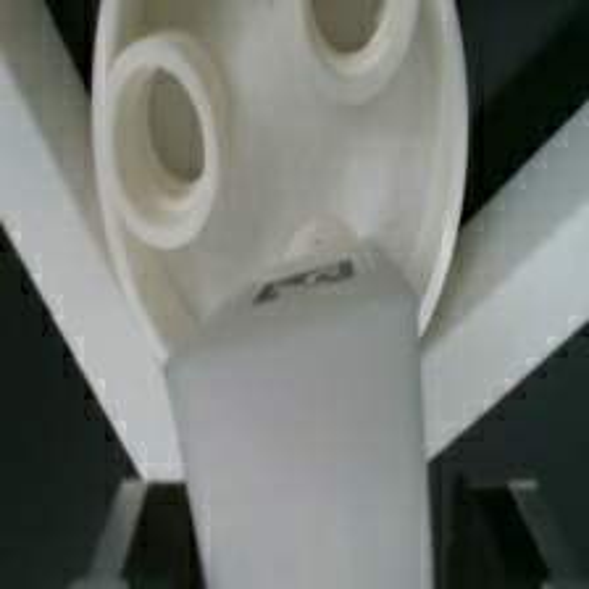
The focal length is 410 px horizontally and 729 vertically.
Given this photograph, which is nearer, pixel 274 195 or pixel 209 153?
pixel 209 153

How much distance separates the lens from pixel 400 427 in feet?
0.197

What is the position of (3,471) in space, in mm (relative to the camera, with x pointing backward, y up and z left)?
(-174, -43, 124)

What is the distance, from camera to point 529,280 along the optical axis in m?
0.122

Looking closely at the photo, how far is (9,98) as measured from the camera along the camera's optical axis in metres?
0.111

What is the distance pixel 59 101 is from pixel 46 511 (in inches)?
4.22

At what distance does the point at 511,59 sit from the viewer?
0.447 feet

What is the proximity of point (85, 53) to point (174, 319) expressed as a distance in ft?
0.185

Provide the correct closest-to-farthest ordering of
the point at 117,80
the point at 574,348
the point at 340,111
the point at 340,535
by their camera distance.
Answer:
the point at 340,535
the point at 117,80
the point at 340,111
the point at 574,348

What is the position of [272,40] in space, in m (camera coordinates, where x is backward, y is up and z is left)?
(-0.129, 0.043, 0.008)

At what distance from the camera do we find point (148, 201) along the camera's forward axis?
12.7cm

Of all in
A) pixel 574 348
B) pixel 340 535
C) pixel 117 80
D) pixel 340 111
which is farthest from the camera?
pixel 574 348

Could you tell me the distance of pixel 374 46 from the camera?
12.3 centimetres

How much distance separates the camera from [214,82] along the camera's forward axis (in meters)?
0.123

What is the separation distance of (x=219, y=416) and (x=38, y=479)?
6.06 inches

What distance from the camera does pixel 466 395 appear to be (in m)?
0.130

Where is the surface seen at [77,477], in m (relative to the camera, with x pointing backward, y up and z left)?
(-0.175, -0.044, 0.093)

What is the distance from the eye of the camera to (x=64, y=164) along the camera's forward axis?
0.119 m

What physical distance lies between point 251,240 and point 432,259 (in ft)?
0.195

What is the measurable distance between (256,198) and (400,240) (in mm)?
49

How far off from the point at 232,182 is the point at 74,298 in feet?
0.169

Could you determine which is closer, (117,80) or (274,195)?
(117,80)
